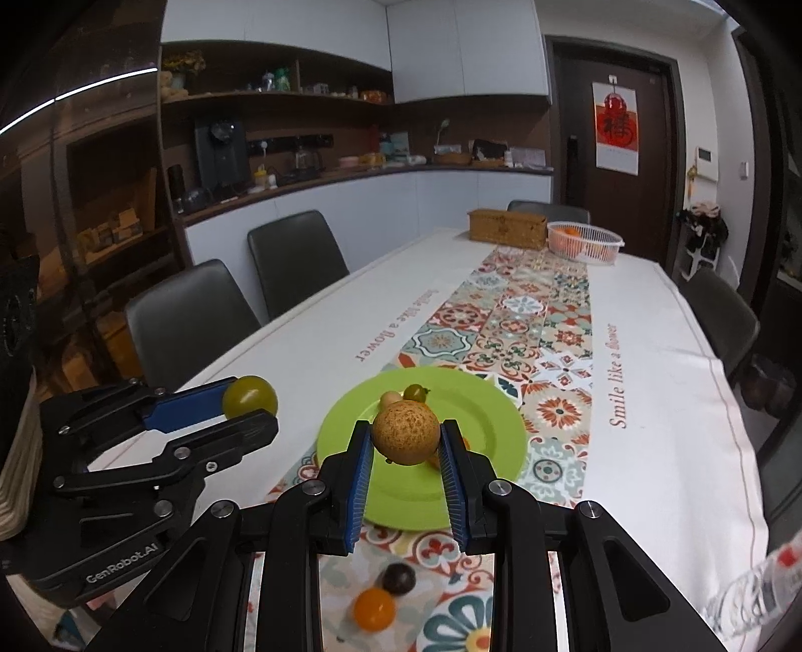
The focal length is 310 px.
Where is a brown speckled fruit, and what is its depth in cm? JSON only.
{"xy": [407, 429], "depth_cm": 10.3}
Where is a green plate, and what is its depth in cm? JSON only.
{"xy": [405, 496], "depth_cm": 25.9}
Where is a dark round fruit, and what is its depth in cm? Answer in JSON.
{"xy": [399, 576], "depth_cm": 18.4}
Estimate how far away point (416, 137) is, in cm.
190.1
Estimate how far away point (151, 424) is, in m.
0.108
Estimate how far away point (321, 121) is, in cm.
149.2
